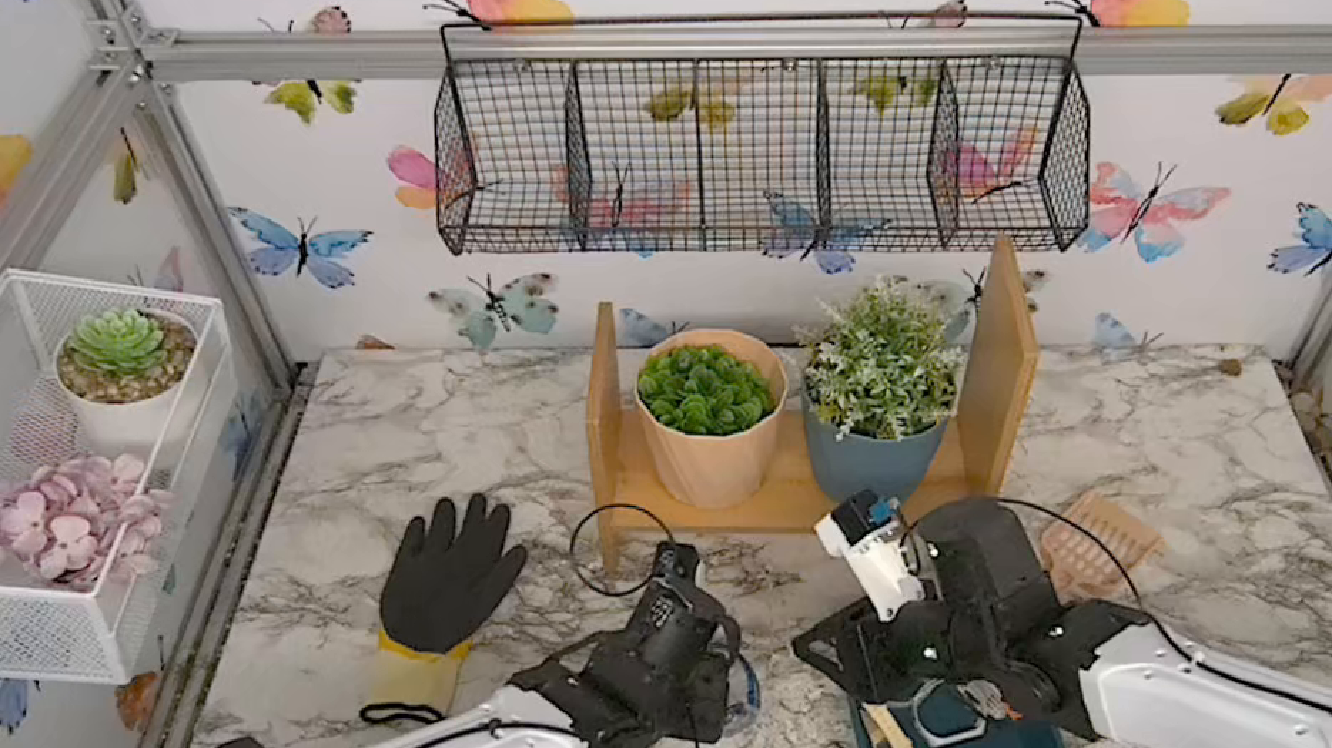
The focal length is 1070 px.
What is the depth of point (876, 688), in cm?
76.8
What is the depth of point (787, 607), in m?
1.035
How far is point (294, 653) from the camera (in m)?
1.006
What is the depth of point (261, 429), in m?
1.239
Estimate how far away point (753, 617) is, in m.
1.019
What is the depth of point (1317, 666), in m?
0.991
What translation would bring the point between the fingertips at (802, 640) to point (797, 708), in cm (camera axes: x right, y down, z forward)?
0.2, 7.7, 10.1
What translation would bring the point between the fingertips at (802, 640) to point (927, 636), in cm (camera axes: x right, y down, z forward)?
8.2, -2.0, -11.1
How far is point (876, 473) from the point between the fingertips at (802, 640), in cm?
22.3
